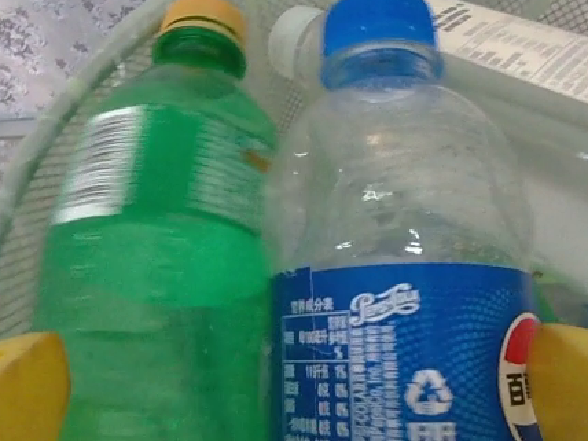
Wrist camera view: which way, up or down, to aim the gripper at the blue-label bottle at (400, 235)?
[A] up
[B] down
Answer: [A]
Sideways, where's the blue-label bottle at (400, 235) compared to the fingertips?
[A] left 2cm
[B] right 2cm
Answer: [B]
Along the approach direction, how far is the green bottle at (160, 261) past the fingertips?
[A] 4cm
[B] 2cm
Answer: [B]
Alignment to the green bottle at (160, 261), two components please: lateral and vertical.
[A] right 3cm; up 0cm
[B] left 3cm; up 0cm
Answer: [B]
